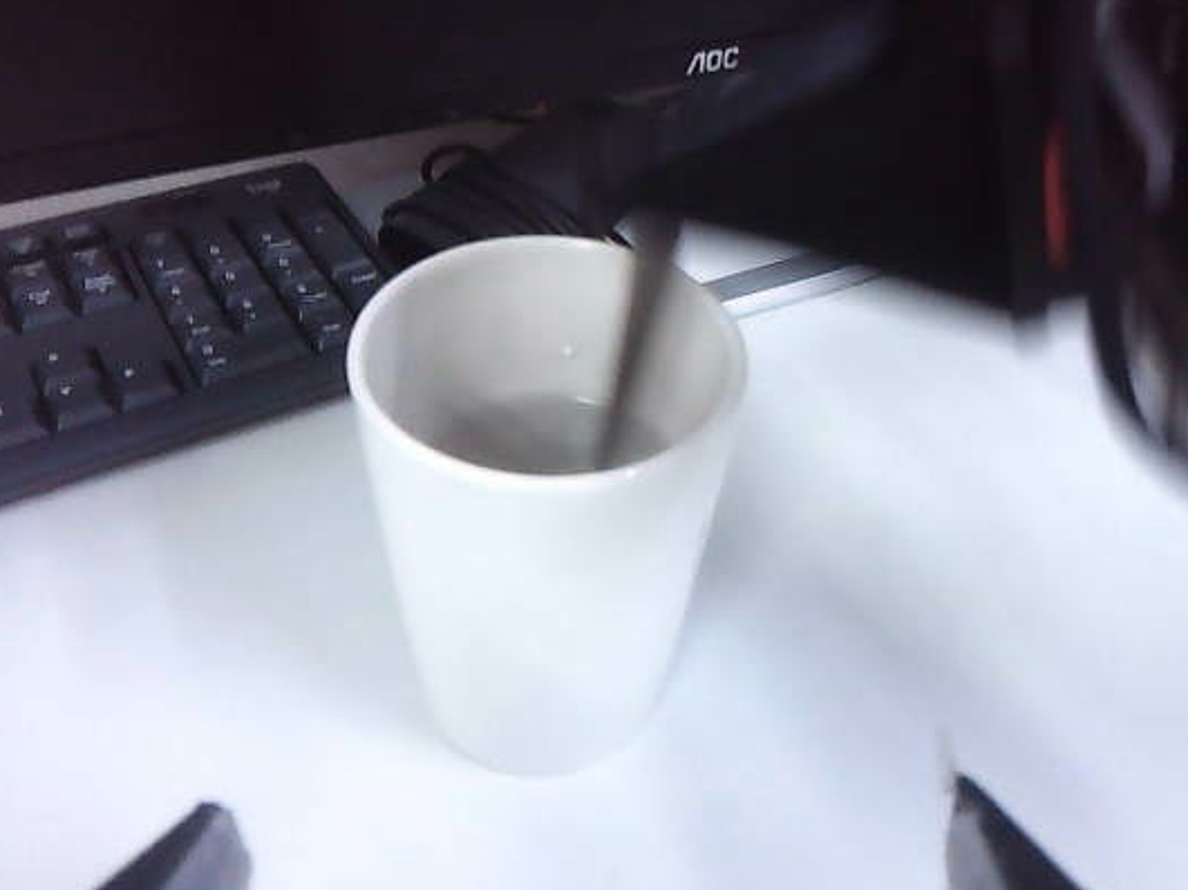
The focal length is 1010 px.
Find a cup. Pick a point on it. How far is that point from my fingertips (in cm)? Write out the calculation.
Where the fingertips would meet: pixel (586, 823), depth ≈ 9.5 cm
Cup: pixel (544, 569), depth ≈ 19.8 cm
Forward = object depth − fingertip depth = 19.8 − 9.5 = 10.3 cm
Right of the fingertips ≈ -1.8 cm
Down from the fingertips ≈ -0.8 cm
Total distance = √(forward² + right² + down²) = √(10.3² + (-1.8)² + (-0.8)²) = 10.5 cm
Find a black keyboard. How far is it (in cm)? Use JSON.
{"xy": [133, 329], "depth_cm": 33.5}
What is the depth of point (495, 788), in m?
0.266
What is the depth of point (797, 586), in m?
0.326
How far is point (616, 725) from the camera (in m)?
0.264
